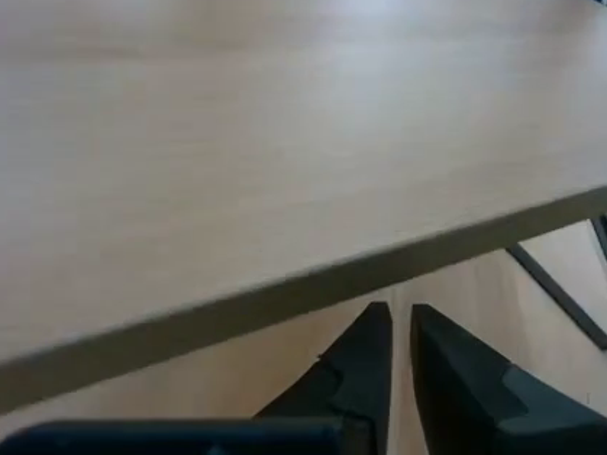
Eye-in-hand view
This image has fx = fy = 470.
**Question:** I need to know which is nearer the camera, the spot at pixel 459,318 or the spot at pixel 274,387.
**Answer:** the spot at pixel 274,387

**Question:** What's the camera's distance to the spot at pixel 262,389?
**Answer:** 213 mm

**Question:** Compute the depth of the spot at pixel 435,445 in camera coordinates.
**Answer:** 79 mm

**Question:** Where along the depth axis is the spot at pixel 483,325, counting from the camera?
**Answer:** 246 mm

**Question:** Depth of the spot at pixel 317,393 from the viewer?
**Answer:** 64 mm

**Question:** Would you say the spot at pixel 397,447 lies more than 130 mm from where the camera is? Yes or no?
**Answer:** yes

